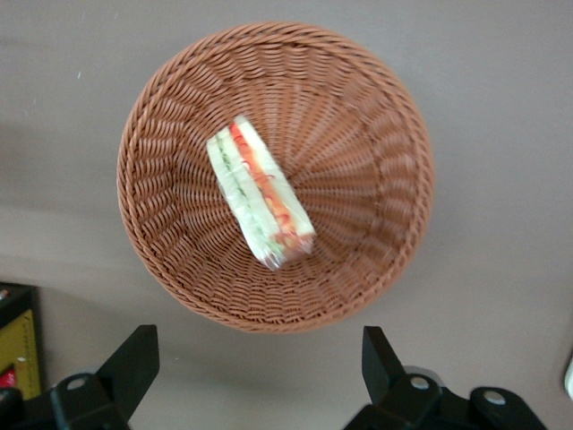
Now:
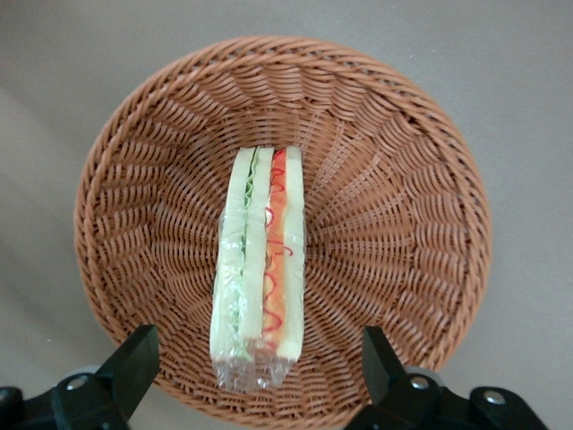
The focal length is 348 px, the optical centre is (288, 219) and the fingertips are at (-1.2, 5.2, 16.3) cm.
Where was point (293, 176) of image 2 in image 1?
[248, 133]
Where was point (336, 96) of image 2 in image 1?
[242, 64]
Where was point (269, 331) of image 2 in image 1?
[284, 224]
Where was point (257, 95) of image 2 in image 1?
[194, 100]
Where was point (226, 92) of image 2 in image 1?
[173, 111]
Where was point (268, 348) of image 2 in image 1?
[289, 233]
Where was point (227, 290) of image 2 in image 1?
[245, 219]
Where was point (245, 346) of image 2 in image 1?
[273, 241]
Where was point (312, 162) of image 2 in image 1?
[259, 119]
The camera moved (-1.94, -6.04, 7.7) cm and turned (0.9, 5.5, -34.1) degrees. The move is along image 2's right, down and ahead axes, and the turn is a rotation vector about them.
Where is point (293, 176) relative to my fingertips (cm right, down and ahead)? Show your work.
In image 1: (248, 133)
Lens distortion: small
Corrected for the turn = (248, 133) rotated by (-0.9, -5.5, 34.1) degrees = (270, 120)
Parallax in y = 120 - 176 = -56 px
Pixels from centre = 120 - 219 = -99 px
Depth = (focal length * move down - pixels from centre * move ahead) / parallax = (348 * (-6.04) - (-99) * 7.7) / (-56) = (-2101.92 - (-762.3)) / (-56) = -1339.62 / (-56) = 23.9 cm
Right of the camera = (x - centre x) * depth / focal length = (293 - 288) * 23.9 / 348 = 0.3 cm
Down from the camera = (y - centre y) * depth / focal length = (176 - 219) * 23.9 / 348 = -3.0 cm
Offset = (right, down, depth) - fingertips = (0.3, -3.0, 23.9) - (-1.2, 5.2, 16.3) = (1.5, -8.2, 7.6) cm
Would closing now pinch that exact spot? no
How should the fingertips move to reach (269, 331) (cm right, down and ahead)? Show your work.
In image 1: (284, 224)
Lens distortion: small
Corrected for the turn = (284, 224) rotated by (-0.9, -5.5, 34.1) degrees = (249, 216)
Parallax in y = 216 - 331 = -115 px
Pixels from centre = 216 - 219 = -3 px
Depth = (focal length * move down - pixels from centre * move ahead) / parallax = (348 * (-6.04) - (-3) * 7.7) / (-115) = (-2101.92 - (-23.1)) / (-115) = -2078.82 / (-115) = 18.1 cm
Right of the camera = (x - centre x) * depth / focal length = (269 - 288) * 18.1 / 348 = -1.0 cm
Down from the camera = (y - centre y) * depth / focal length = (331 - 219) * 18.1 / 348 = 5.8 cm
Offset = (right, down, depth) - fingertips = (-1.0, 5.8, 18.1) - (-1.2, 5.2, 16.3) = (0.2, 0.6, 1.8) cm
Would closing now pinch that exact spot? no
